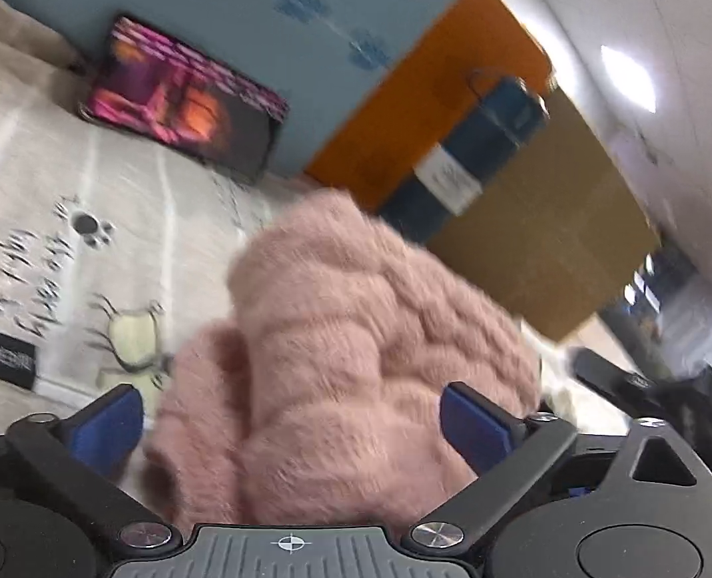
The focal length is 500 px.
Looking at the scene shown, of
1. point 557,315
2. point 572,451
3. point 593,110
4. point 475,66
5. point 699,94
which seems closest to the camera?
point 572,451

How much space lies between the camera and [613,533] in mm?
59

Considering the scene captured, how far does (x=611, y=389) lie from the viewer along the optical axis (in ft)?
0.687

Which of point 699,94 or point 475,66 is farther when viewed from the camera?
point 699,94

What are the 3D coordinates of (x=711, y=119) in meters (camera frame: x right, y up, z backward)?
(2.958, 1.317, -3.152)

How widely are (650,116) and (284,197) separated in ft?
17.284

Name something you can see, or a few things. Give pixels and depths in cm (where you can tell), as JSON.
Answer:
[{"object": "fluffy pink knitted sweater", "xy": [359, 343]}, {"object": "phone", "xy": [186, 97], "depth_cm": 30.4}, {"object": "dark blue bottle", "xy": [465, 157], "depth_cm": 46.5}, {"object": "orange panel", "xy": [425, 104], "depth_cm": 47.4}]

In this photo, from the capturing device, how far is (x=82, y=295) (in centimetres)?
16.3

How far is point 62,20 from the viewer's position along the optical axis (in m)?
0.234

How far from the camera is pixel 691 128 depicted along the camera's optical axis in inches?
143.29

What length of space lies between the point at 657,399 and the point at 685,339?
20.755ft

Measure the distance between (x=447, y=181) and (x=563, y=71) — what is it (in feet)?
16.848

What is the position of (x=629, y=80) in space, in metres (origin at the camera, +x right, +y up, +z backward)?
(2.730, 1.959, -4.038)

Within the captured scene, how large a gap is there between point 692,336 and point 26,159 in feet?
21.416

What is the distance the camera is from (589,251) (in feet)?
2.319

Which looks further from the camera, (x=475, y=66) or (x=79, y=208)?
(x=475, y=66)

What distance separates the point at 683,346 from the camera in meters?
5.131

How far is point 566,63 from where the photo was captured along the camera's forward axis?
453.9 centimetres
